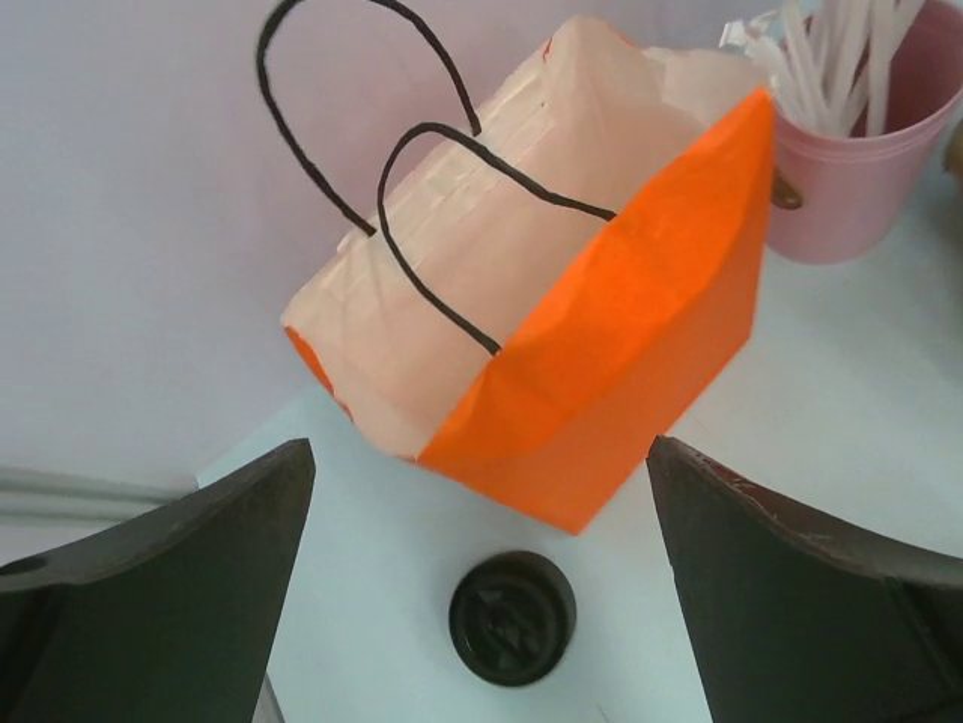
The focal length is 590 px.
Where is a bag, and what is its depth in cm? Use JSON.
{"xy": [617, 312], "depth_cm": 25.8}
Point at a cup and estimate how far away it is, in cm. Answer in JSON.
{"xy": [853, 181], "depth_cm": 36.2}
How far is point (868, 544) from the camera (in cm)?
7.8
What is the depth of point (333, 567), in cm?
52.2
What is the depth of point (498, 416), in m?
0.25
